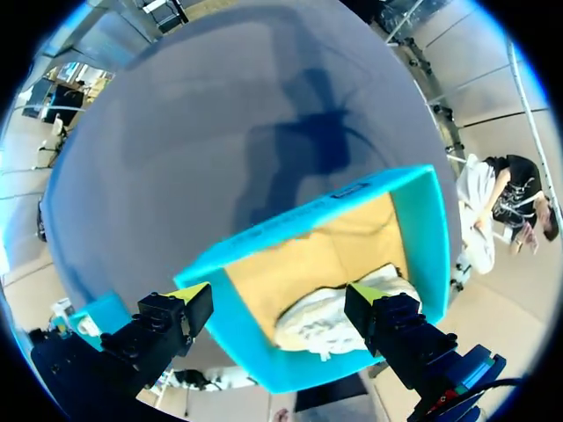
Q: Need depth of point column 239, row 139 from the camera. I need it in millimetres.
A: 314 millimetres
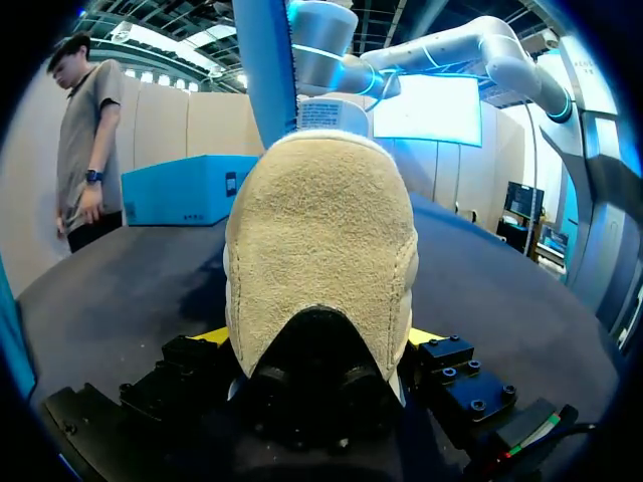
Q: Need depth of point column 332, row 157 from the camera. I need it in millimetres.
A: 64 millimetres
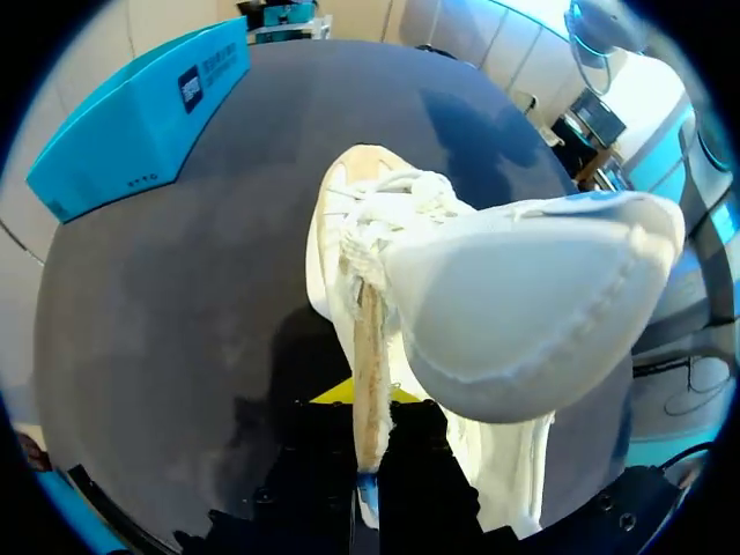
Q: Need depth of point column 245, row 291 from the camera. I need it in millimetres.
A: 166 millimetres
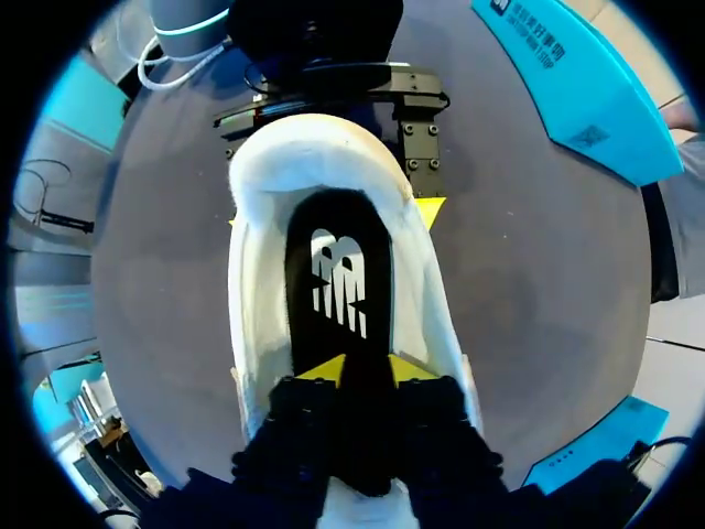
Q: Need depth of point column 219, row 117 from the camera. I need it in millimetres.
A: 92 millimetres
